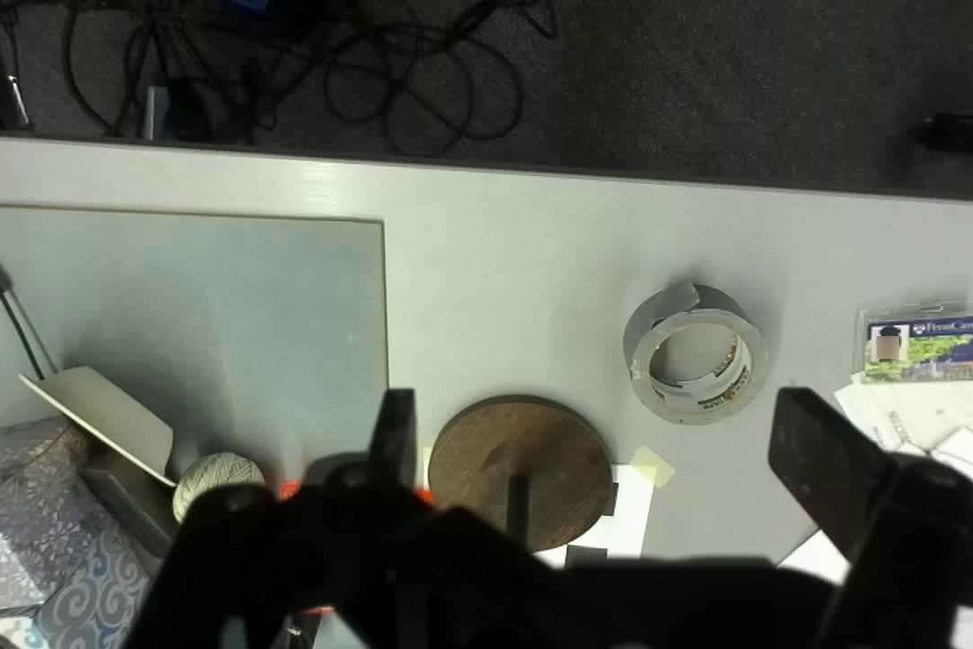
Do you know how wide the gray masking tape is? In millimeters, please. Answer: 100
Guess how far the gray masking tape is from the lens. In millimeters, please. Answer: 536
